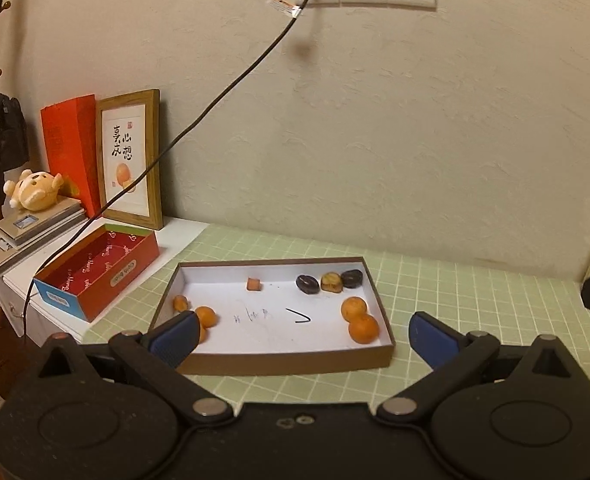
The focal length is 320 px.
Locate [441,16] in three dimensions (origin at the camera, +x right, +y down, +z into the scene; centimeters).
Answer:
(24.4, -38.0, 40.8)

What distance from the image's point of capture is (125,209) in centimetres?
76.4

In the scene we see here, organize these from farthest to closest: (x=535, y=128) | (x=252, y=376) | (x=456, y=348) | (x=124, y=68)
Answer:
(x=124, y=68)
(x=535, y=128)
(x=252, y=376)
(x=456, y=348)

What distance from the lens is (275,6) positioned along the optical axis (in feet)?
1.431

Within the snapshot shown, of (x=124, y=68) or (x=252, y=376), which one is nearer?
(x=252, y=376)

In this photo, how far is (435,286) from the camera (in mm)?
525

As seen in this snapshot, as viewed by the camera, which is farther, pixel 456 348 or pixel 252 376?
pixel 252 376

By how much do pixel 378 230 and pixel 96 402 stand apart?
0.624 m

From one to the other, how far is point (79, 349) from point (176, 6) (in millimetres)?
752

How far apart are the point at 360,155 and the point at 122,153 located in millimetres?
580

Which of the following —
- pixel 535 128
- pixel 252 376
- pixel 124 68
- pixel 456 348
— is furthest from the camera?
pixel 124 68

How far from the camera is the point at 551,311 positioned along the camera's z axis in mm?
432

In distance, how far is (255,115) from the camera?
0.615m

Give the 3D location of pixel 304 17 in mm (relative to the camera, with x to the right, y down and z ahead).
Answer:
(14, -406, 488)

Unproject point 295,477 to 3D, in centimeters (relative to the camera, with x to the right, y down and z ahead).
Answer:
(0.0, 3.9, 4.3)

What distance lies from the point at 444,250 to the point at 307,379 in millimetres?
398

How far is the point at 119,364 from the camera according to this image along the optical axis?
8.0cm

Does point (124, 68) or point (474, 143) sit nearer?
point (474, 143)

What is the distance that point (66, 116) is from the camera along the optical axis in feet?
2.227

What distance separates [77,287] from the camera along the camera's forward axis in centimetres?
53.3

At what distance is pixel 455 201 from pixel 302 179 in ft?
1.001

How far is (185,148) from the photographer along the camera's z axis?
2.322 feet

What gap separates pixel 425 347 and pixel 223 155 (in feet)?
2.112
